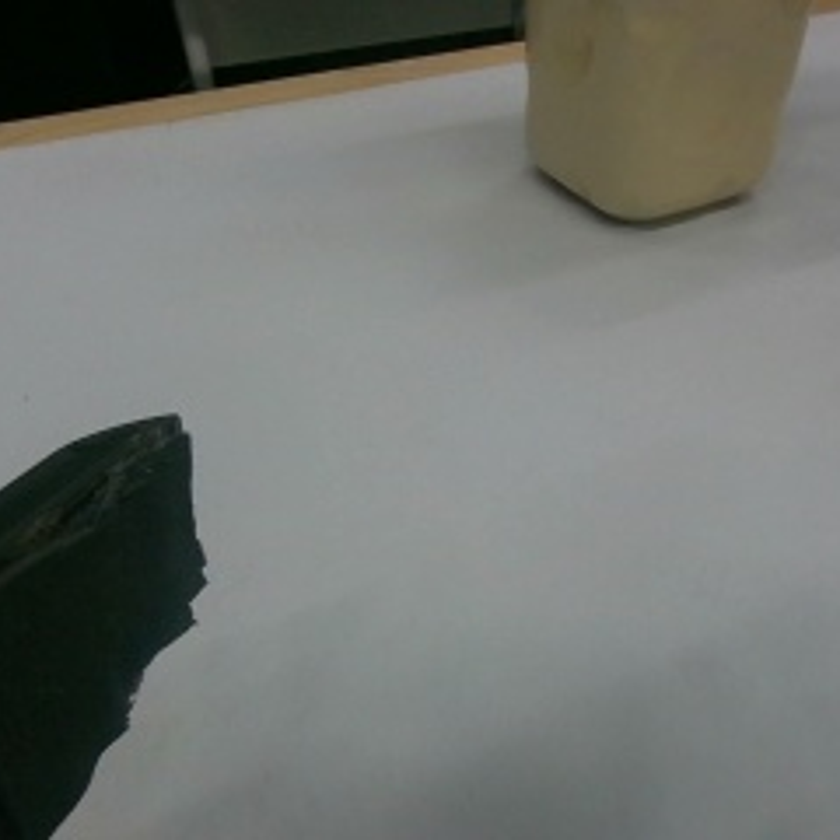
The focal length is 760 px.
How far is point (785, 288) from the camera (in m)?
0.263
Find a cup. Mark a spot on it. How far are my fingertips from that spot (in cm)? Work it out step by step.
Where the fingertips would meet: pixel (566, 464), depth ≈ 11.2 cm
Cup: pixel (666, 106), depth ≈ 25.7 cm
Forward = object depth - fingertip depth = 25.7 - 11.2 = 14.5 cm
Right of the fingertips ≈ 4.8 cm
Down from the fingertips ≈ -11.3 cm
Straight-line distance = √(forward² + right² + down²) = √(14.5² + 4.8² + (-11.3)²) = 19.0 cm
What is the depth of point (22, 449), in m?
0.204
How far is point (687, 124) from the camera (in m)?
0.264
